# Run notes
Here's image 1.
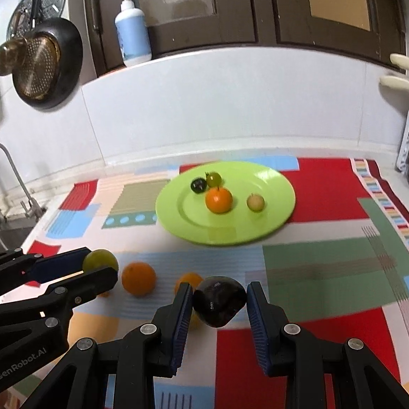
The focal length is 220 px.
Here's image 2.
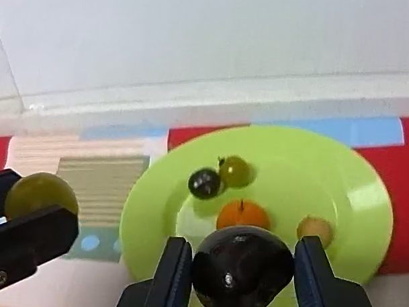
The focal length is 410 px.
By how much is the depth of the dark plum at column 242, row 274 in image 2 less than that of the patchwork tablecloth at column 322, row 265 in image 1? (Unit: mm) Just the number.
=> 133
